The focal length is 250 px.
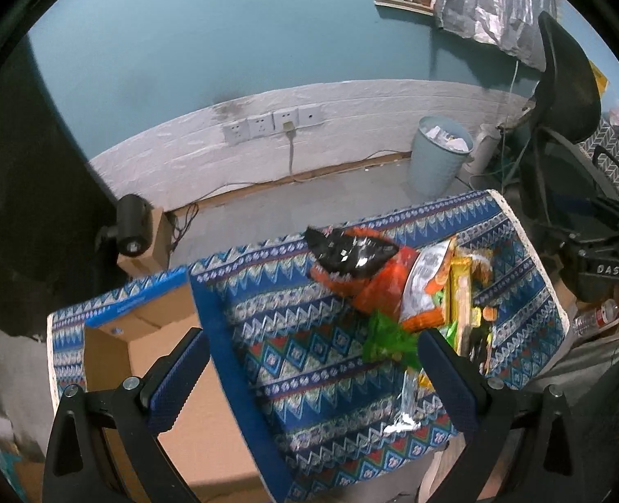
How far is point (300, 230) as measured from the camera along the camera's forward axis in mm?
898

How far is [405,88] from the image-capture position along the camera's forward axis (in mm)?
739

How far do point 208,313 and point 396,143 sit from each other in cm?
101.5

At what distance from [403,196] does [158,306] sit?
0.942 metres

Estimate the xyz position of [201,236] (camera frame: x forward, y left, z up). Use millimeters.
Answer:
(896, 412, 57)

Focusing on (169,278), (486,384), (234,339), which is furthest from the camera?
(234,339)

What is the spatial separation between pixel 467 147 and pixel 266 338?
92.3 centimetres

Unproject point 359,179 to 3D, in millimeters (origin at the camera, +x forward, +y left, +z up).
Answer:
(1009, -208, 304)

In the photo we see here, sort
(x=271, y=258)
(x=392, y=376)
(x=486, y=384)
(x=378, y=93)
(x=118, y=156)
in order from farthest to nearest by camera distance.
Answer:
1. (x=378, y=93)
2. (x=118, y=156)
3. (x=271, y=258)
4. (x=392, y=376)
5. (x=486, y=384)

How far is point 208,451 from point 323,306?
29.2 cm

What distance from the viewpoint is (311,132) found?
834 mm

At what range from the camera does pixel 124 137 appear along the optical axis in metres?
0.584

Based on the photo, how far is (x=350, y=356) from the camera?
33.7 centimetres

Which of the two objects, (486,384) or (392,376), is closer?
(486,384)

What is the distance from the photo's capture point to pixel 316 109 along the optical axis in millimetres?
757

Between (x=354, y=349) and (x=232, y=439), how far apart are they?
8.90 inches

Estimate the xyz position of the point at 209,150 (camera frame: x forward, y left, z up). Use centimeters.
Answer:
(76.9, 34.4, 34.8)

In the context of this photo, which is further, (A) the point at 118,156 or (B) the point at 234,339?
(A) the point at 118,156

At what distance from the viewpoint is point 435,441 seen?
239 millimetres

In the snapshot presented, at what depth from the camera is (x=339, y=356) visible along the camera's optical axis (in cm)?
33.6

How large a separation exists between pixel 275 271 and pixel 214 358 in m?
0.181

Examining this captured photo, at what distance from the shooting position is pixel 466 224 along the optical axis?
1.450ft

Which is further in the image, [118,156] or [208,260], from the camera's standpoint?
[118,156]
